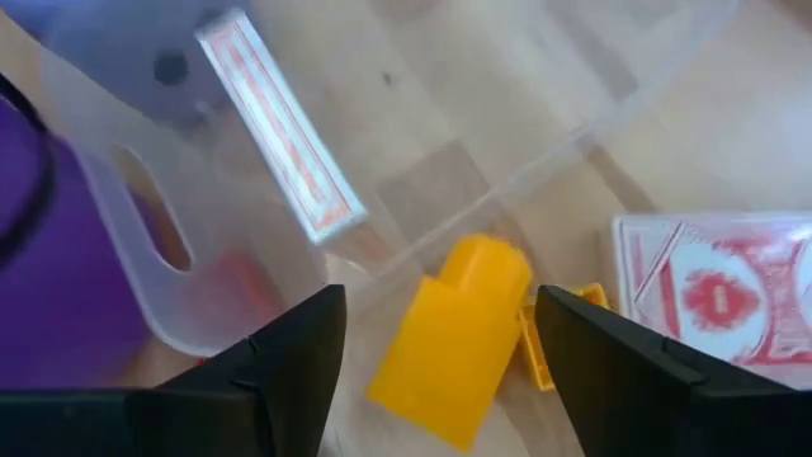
the white-red card pack lateral offset (millimeters; count left as positive) = -101
fingertip plane to the white-red card pack (millimeters) = 39
